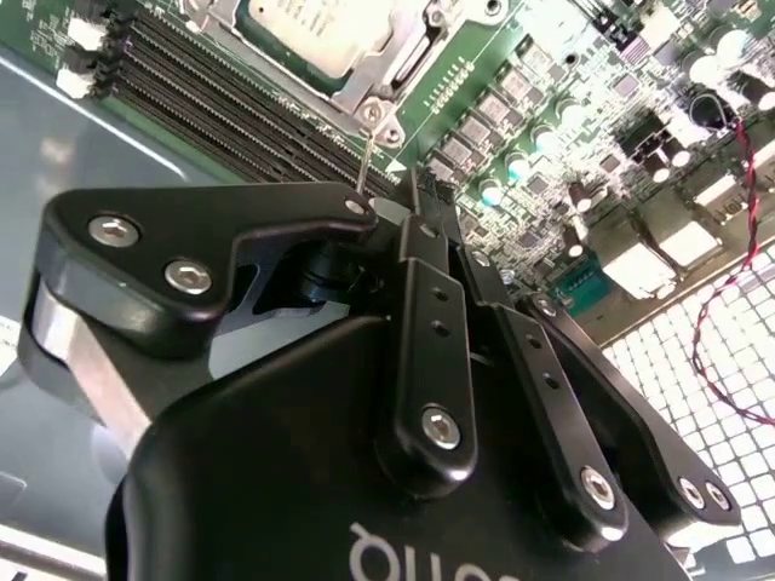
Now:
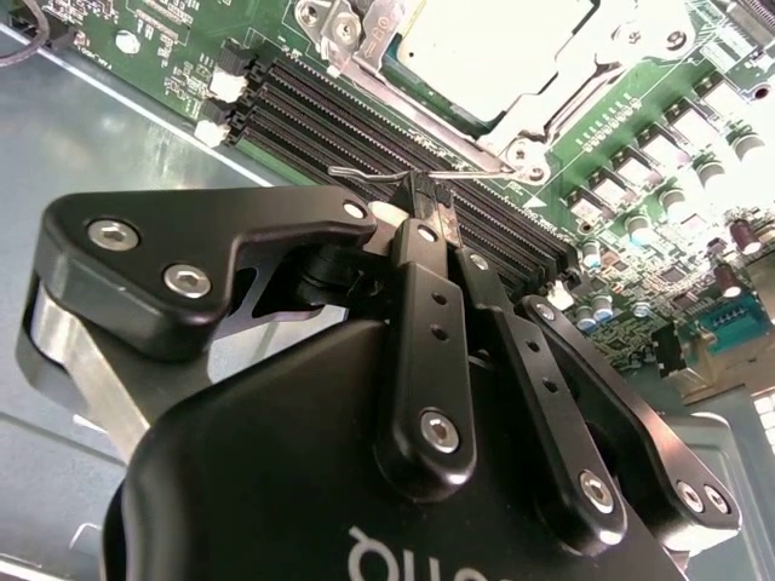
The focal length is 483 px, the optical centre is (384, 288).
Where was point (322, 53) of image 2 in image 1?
[181, 8]
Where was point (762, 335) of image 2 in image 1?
[607, 295]
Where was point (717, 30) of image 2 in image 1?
[525, 0]
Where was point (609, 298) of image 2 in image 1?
hidden
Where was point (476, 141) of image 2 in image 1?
[330, 99]
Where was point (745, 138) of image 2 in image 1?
[565, 101]
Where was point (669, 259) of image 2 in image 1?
[523, 224]
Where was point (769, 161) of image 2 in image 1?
[589, 125]
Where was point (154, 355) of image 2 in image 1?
on the gripper
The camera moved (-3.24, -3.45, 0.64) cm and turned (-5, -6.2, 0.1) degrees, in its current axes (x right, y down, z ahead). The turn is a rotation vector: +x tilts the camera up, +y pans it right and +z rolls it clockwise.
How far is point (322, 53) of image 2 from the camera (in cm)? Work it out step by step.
Match in image 1: (181, 8)
Lens distortion: small
Corrected for the turn = (181, 8) rotated by (5, 6.2, -0.1) degrees = (230, -38)
Shift in x = 230 − 322 = -92 px
Pixels from centre = 230 − 384 = -154 px
Depth = (focal length × move right − pixels from centre × move ahead) / shift = (483 × (-3.24) − (-154) × 0.64) / (-92) = (-1564.92 − (-98.56)) / (-92) = -1466.36 / (-92) = 15.9 cm
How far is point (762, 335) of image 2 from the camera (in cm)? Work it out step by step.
Match in image 1: (607, 295)
Lens distortion: small
Corrected for the turn = (607, 295) rotated by (5, 6.2, -0.1) degrees = (675, 251)
Shift in x = 675 − 762 = -87 px
Pixels from centre = 675 − 384 = 291 px
Depth = (focal length × move right − pixels from centre × move ahead) / shift = (483 × (-3.24) − 291 × 0.64) / (-87) = (-1564.92 − 186.24) / (-87) = -1751.16 / (-87) = 20.1 cm
